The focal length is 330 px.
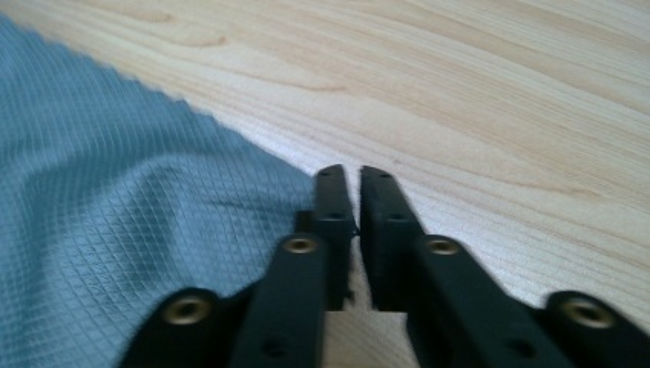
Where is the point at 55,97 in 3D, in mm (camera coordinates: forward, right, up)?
(130, -105, 34)

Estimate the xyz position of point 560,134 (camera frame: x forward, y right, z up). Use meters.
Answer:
(0.145, 0.104, 0.022)

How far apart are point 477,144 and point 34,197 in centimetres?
16.1

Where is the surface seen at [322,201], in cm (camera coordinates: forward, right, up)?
(8.4, 0.0, -0.4)

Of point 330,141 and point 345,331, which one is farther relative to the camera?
point 330,141

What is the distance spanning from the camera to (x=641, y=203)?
0.435 ft

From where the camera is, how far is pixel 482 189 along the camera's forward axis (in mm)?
133

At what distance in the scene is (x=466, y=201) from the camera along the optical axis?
131 mm

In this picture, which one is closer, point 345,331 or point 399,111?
point 345,331

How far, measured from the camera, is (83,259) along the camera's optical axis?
0.092 m

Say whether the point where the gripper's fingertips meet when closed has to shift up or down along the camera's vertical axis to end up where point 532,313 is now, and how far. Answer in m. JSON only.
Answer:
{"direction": "down", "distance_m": 0.017}

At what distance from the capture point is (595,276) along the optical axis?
4.71 inches

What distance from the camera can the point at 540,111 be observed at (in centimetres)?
15.0

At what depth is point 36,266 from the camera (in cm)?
9.2

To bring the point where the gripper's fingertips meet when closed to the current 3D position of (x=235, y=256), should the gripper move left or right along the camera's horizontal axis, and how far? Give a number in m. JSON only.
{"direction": "left", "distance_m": 0.035}

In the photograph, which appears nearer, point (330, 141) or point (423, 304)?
point (423, 304)

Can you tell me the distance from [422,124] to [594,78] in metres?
0.092

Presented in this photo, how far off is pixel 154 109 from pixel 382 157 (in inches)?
3.68

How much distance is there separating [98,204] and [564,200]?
16.6cm

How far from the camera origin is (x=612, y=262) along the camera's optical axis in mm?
122

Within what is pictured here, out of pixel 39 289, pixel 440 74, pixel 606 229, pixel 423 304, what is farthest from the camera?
pixel 440 74

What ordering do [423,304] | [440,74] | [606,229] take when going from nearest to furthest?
1. [423,304]
2. [606,229]
3. [440,74]

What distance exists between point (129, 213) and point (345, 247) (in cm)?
6.5

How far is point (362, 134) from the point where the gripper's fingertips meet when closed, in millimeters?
42

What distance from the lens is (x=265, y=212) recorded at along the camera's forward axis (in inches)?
3.99

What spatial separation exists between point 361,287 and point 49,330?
0.278ft

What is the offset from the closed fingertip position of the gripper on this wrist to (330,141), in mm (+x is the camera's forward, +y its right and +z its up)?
(28, -6, 24)
